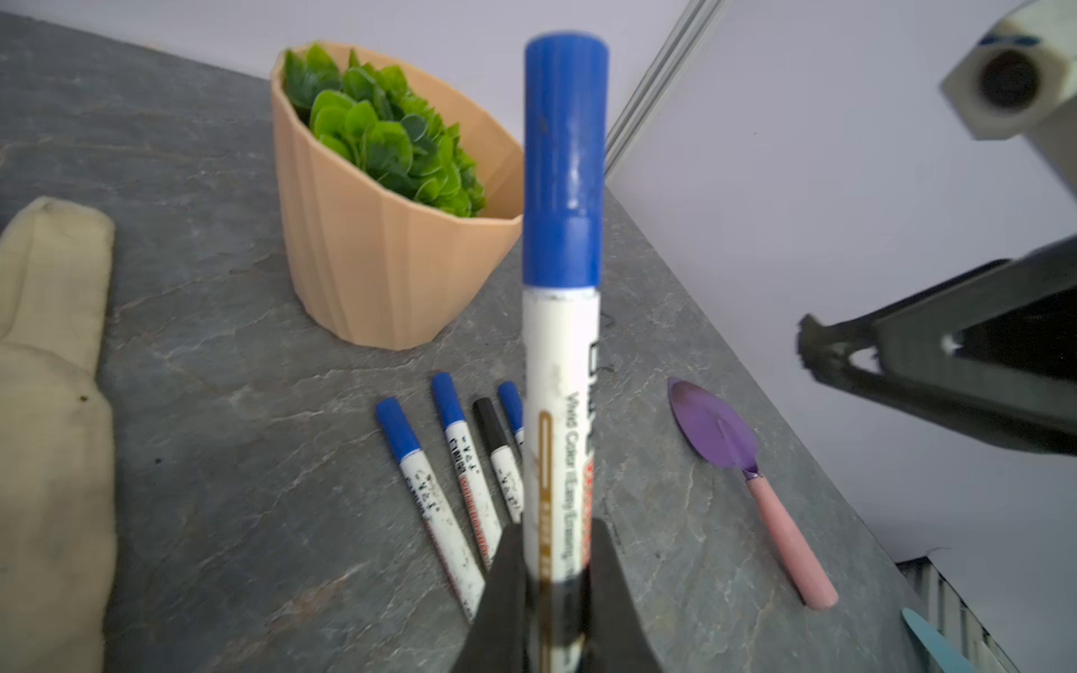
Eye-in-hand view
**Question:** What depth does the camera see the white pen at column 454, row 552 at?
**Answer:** About 192 millimeters.

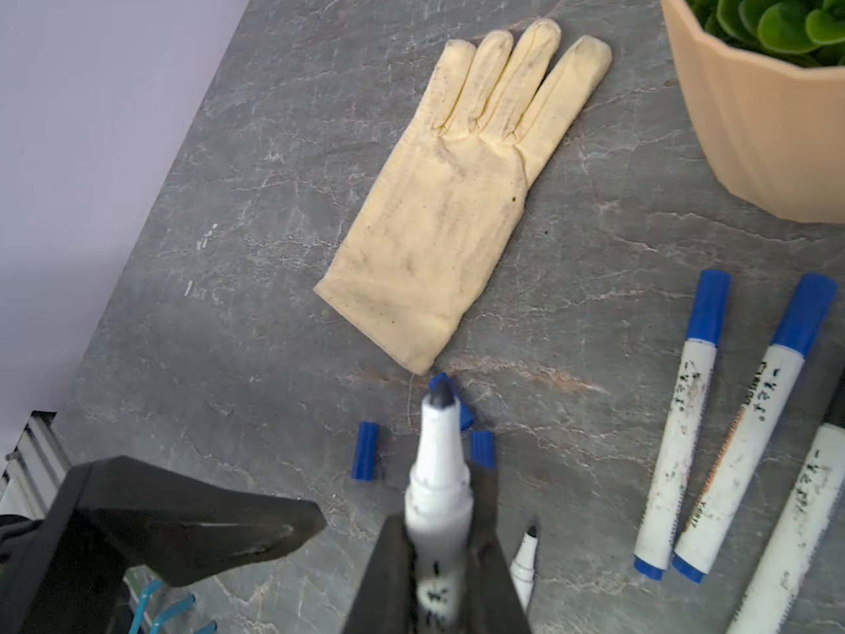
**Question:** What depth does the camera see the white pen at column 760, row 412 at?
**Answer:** About 192 millimeters.

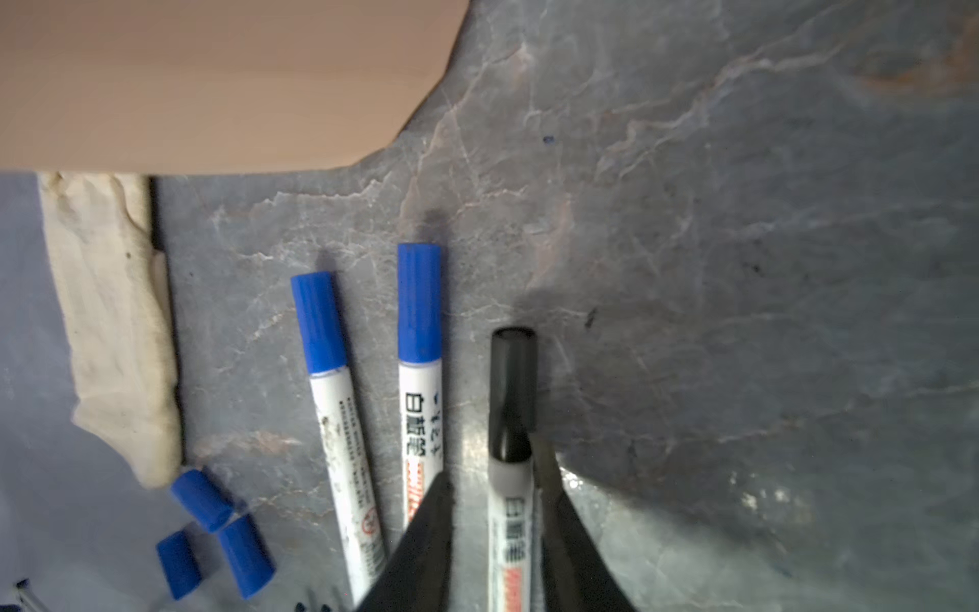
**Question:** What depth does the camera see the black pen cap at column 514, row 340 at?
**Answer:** About 93 millimeters.

